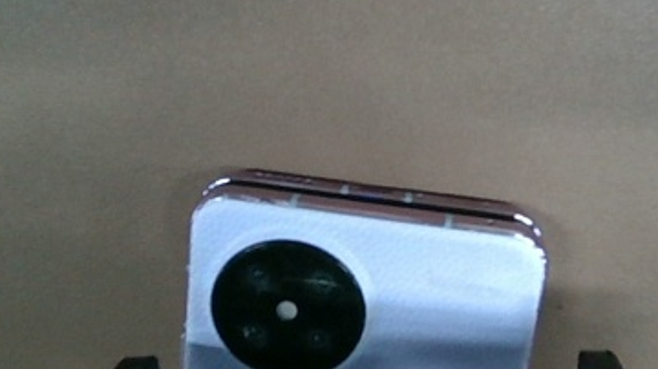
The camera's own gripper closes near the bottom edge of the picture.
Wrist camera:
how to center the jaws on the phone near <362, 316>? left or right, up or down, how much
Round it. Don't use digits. zero centimetres left and two centimetres up
